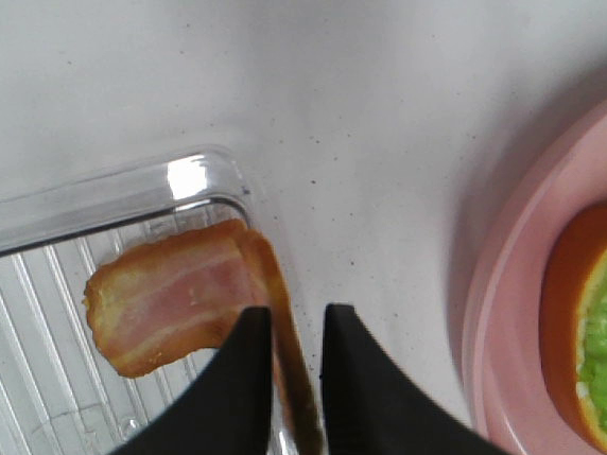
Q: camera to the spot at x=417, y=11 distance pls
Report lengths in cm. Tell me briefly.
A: Along the camera's viewing axis, the spot at x=417, y=11 is 17.5 cm out.
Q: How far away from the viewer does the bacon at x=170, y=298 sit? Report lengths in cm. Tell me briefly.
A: Along the camera's viewing axis, the bacon at x=170, y=298 is 17.9 cm out.
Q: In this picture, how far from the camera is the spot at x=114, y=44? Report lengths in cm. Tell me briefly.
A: The distance between the lens and the spot at x=114, y=44 is 16.7 cm.
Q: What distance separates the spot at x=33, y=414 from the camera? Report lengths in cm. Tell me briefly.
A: The distance from the camera to the spot at x=33, y=414 is 19.4 cm.
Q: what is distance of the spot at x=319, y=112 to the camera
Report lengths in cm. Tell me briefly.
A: In this image, the depth of the spot at x=319, y=112 is roughly 18.0 cm.
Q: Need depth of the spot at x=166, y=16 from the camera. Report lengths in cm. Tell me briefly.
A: Relative to the camera, the spot at x=166, y=16 sits at a depth of 16.7 cm.
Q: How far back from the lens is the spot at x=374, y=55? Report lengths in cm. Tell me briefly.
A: The spot at x=374, y=55 lies at roughly 17.7 cm from the camera.
